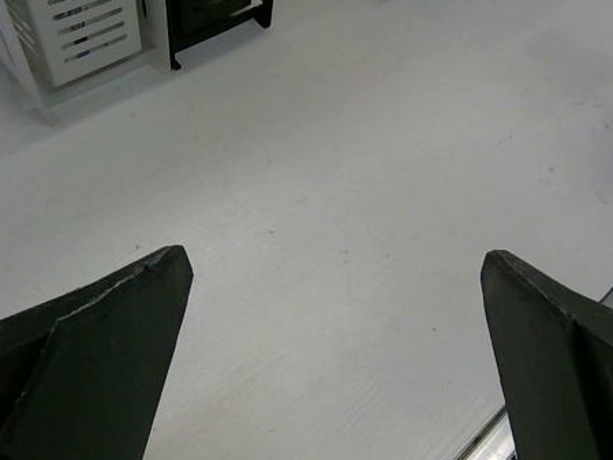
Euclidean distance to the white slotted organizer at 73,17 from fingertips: 12.6 inches
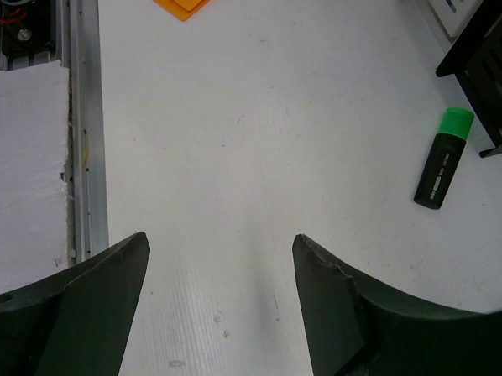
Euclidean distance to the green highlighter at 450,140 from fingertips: 11.0 inches
